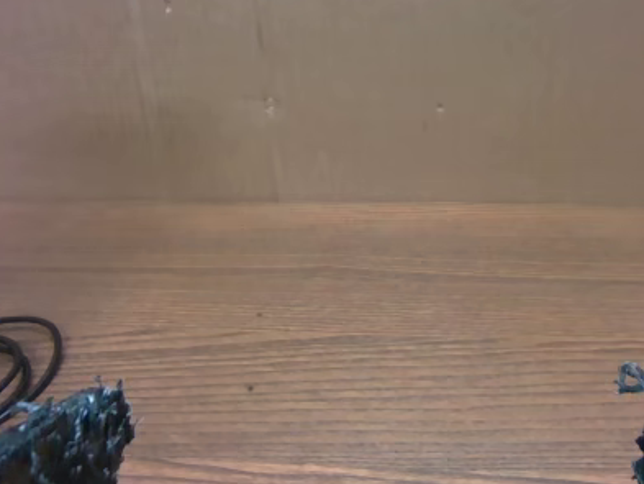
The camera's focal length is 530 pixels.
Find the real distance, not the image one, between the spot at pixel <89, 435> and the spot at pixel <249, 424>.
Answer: Approximately 268 millimetres.
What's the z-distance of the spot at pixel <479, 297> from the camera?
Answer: Maybe 442 millimetres.
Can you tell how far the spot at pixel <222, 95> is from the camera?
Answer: Roughly 612 millimetres.
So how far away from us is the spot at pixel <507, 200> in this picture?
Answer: That's 607 millimetres.
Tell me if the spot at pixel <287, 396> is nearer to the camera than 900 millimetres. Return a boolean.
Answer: true
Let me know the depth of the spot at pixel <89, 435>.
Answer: Around 90 millimetres.
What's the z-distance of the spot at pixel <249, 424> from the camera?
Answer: Around 344 millimetres.
